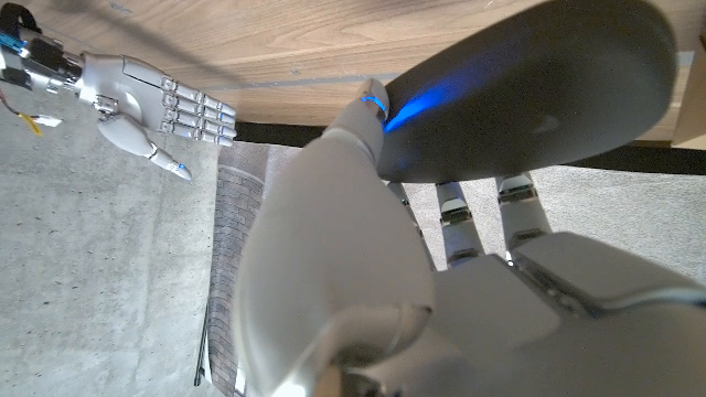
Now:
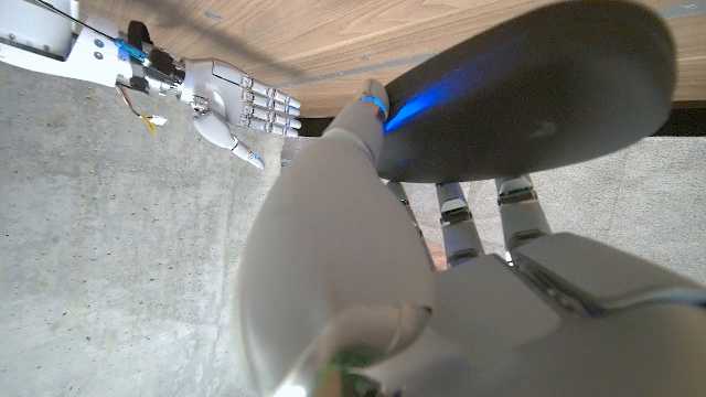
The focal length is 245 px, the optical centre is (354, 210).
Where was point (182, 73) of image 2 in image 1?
[78, 69]
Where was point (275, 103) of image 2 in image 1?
[205, 108]
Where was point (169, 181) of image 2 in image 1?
[74, 185]
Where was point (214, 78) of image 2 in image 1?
[126, 78]
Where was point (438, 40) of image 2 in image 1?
[363, 65]
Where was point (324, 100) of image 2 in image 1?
[264, 108]
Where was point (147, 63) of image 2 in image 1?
[25, 54]
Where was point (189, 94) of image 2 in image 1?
[91, 93]
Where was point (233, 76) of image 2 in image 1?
[151, 77]
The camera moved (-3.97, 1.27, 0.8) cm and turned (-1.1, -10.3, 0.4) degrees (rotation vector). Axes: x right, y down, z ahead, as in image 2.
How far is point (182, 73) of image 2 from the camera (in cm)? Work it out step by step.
Match in image 1: (78, 69)
Lens distortion: small, but non-square pixels can throw off triangulation
Depth by eye ~ 37.2 cm
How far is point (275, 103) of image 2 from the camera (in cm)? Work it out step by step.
Match in image 1: (205, 108)
Lens distortion: small, but non-square pixels can throw off triangulation
Depth by eye ~ 50.4 cm
